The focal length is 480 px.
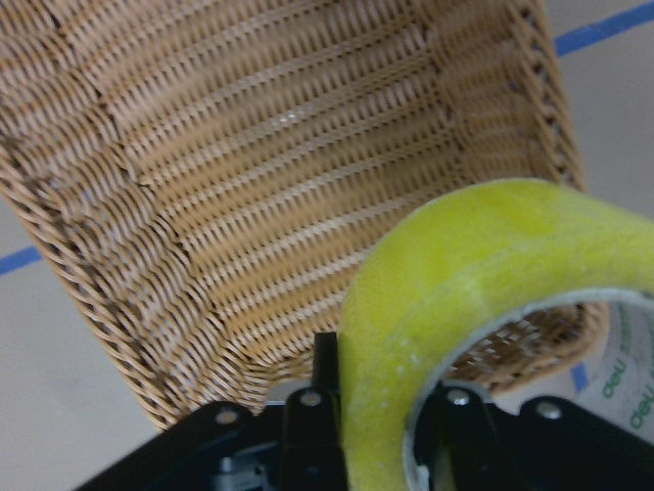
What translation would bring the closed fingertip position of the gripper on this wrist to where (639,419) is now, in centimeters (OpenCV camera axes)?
(9.4, 2.2, 0.5)

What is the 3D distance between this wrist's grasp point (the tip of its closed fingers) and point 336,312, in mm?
144

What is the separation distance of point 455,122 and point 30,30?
22.0 cm

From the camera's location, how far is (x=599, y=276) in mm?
104

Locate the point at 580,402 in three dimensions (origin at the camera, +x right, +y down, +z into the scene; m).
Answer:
(0.095, 0.061, 0.185)

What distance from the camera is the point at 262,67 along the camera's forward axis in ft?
0.824

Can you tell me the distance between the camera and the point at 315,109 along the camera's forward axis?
0.259m

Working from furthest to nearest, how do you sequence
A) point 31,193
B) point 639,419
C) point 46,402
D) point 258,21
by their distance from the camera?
point 46,402 → point 258,21 → point 31,193 → point 639,419

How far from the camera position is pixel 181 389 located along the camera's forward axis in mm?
267

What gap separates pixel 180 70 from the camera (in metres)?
0.250

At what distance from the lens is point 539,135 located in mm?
213

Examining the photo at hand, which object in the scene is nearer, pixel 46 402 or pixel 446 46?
pixel 446 46

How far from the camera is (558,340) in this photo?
245 millimetres

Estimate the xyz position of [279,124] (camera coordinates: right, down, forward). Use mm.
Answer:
(-31, -65, 261)

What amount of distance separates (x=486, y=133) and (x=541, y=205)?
0.136 m

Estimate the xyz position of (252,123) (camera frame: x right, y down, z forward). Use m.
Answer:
(-0.045, -0.066, 0.261)

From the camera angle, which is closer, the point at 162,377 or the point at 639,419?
the point at 639,419

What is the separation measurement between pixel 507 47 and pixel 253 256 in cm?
17.4

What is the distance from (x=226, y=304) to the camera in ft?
0.975

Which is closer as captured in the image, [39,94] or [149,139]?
[39,94]

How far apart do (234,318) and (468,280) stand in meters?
0.220

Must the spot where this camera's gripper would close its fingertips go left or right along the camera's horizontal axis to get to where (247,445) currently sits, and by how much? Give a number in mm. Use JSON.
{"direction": "left", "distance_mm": 30}

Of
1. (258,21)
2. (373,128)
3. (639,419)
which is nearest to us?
(639,419)

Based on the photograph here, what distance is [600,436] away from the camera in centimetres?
9.6

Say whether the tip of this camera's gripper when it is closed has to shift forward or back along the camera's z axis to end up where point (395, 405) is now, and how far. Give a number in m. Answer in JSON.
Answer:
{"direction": "back", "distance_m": 0.046}

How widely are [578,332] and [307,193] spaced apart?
0.528ft

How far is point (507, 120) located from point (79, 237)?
21.6 cm
